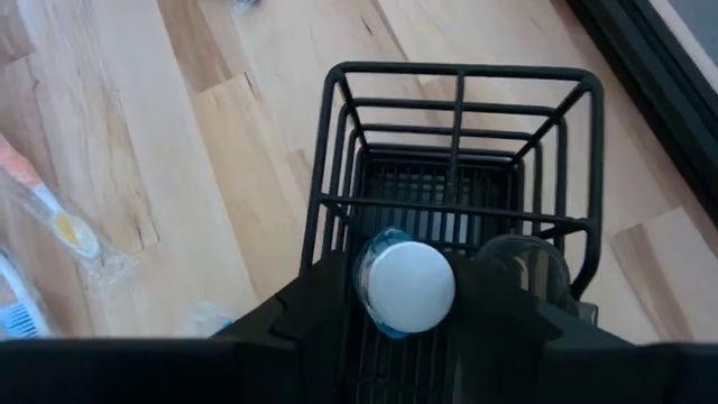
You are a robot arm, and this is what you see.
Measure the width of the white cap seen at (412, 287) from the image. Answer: That'd be about 1.9cm.
